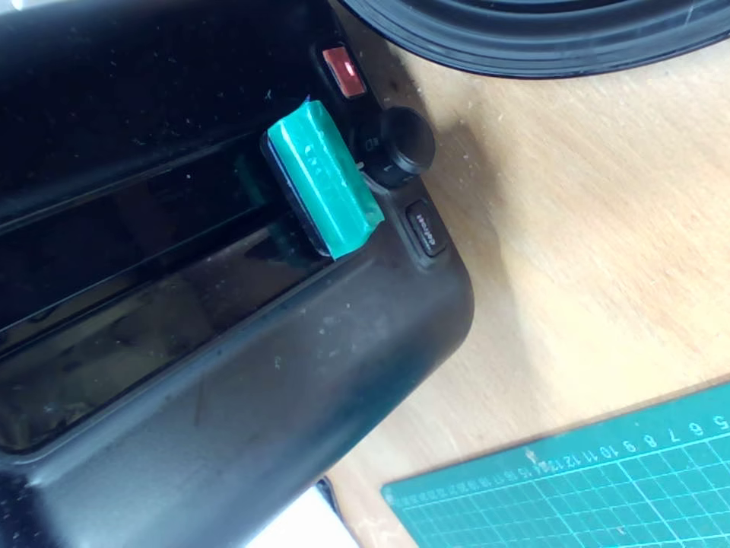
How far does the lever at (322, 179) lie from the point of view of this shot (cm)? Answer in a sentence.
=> I'd estimate 22.0cm.
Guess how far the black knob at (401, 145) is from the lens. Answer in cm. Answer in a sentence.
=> The black knob at (401, 145) sits about 25.5cm away.
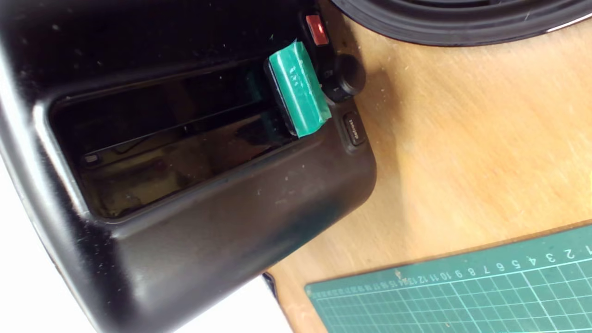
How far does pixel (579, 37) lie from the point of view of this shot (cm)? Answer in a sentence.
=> I'd estimate 19.0cm.
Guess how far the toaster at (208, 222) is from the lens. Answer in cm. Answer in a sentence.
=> The toaster at (208, 222) sits about 19.9cm away.
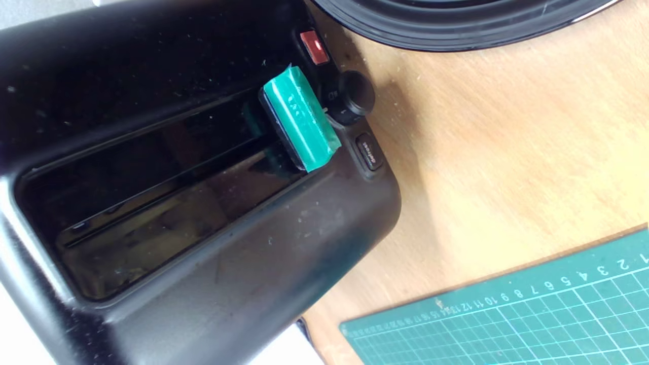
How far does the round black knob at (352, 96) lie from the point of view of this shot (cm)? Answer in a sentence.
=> I'd estimate 25.3cm.
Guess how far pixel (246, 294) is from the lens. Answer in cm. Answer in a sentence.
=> Pixel (246, 294) sits about 20.2cm away.
